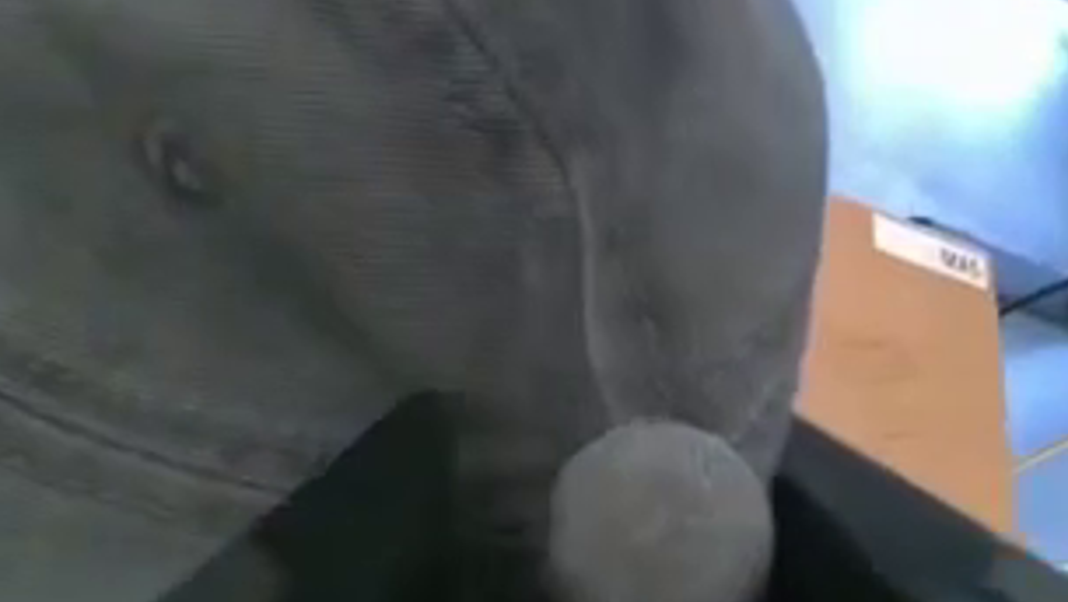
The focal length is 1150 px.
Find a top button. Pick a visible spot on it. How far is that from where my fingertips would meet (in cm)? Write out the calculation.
Where the fingertips would meet: pixel (605, 462), depth ≈ 10.9 cm
Top button: pixel (660, 516), depth ≈ 8.1 cm
Forward = object depth - fingertip depth = 8.1 - 10.9 = -2.8 cm
Right of the fingertips ≈ 0.1 cm
Down from the fingertips ≈ -0.1 cm
Distance = sqrt(forward^2 + right^2 + down^2) = sqrt((-2.8)^2 + 0.1^2 + (-0.1)^2) = 2.8 cm
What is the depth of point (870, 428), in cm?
34.6
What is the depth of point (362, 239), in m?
0.101
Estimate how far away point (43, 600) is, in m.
0.108
